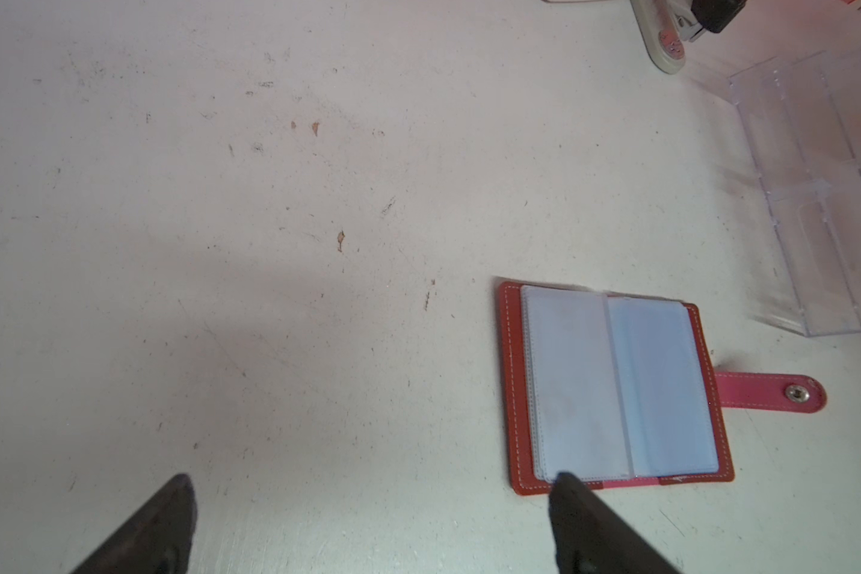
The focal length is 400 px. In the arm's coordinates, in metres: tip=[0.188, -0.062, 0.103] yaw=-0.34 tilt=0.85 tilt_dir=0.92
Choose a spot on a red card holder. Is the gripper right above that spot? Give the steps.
Red card holder: at (784, 392)
Going straight down, the gripper lands at: (299, 462)
Offset right in the picture ≈ 0.295 m
Offset up in the picture ≈ 0.028 m
Picture right, in the arm's axes = (cos(yaw), sin(yaw)) = (cos(-0.34), sin(-0.34)) = (0.943, -0.333)
Picture up, in the arm's axes = (-sin(yaw), cos(yaw)) = (0.333, 0.943)
Move = offset right * picture right + offset up * picture up = 0.295 * (0.943, -0.333) + 0.028 * (0.333, 0.943) = (0.288, -0.072) m
Target = tip + move = (0.188, -0.062) + (0.288, -0.072) = (0.476, -0.134) m
Distance to move = sqrt(0.288^2 + (-0.072)^2) = 0.297 m
Lined up (within 0.02 m)? 0.297 >= 0.02, so no
